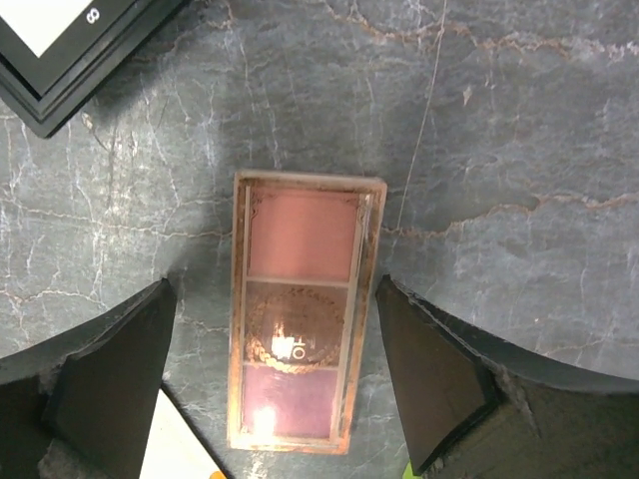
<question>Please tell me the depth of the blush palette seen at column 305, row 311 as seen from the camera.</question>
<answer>15.4 cm</answer>
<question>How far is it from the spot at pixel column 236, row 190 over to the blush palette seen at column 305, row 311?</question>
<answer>5.0 cm</answer>
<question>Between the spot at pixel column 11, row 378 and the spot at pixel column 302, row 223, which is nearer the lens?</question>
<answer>The spot at pixel column 11, row 378</answer>
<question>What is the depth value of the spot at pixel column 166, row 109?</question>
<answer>13.1 cm</answer>
